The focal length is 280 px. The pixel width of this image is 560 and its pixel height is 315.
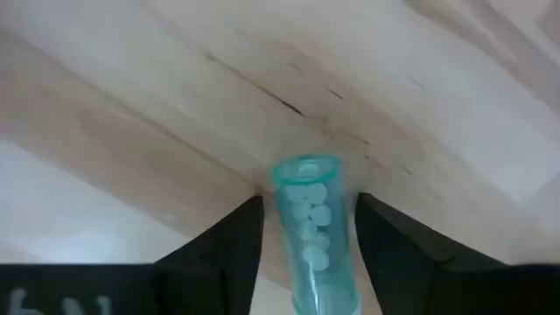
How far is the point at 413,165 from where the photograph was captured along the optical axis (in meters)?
0.106

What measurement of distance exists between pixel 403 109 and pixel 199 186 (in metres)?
0.077

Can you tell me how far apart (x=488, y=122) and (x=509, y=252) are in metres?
0.065

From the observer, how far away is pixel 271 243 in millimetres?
115

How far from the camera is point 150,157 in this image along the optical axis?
98mm

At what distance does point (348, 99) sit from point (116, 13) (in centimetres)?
7.5

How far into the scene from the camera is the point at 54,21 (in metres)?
0.082

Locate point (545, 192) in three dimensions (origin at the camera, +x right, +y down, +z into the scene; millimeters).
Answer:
(106, 14, 115)

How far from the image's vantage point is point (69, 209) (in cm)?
10.3

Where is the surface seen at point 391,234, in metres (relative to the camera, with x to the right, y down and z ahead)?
(0.029, 0.020, 0.076)

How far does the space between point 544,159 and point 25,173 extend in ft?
0.626

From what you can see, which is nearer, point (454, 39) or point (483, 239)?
point (454, 39)

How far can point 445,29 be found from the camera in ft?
0.294

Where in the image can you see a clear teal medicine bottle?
(311, 218)

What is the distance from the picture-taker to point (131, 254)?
4.42 inches

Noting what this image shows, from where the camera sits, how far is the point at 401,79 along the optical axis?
9.4 centimetres

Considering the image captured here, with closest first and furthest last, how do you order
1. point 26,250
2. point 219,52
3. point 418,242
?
point 418,242, point 219,52, point 26,250

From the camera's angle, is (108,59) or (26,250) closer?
(108,59)
